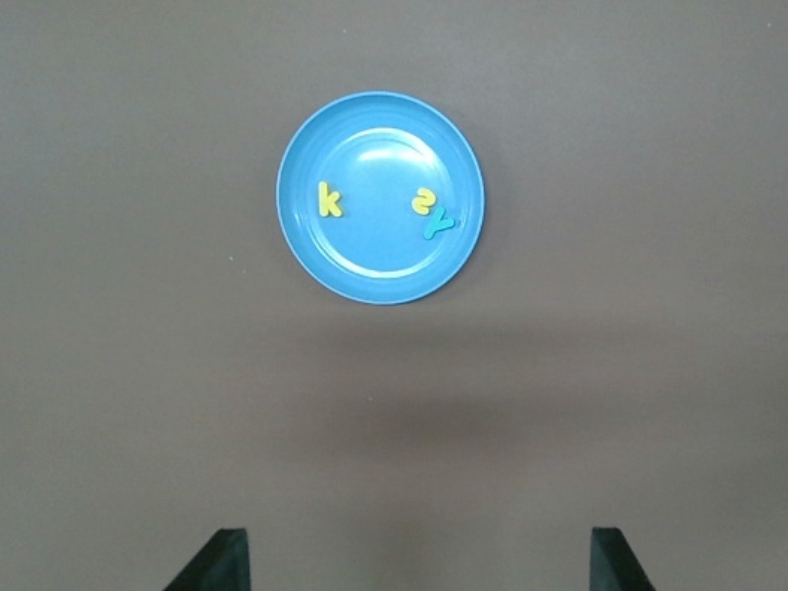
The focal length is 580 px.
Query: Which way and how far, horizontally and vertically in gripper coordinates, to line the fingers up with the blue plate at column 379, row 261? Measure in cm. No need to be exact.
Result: left: 7 and up: 9
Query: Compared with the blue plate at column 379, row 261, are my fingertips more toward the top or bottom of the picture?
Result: bottom
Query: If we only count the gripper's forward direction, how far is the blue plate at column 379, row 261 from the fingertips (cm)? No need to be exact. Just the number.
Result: 42
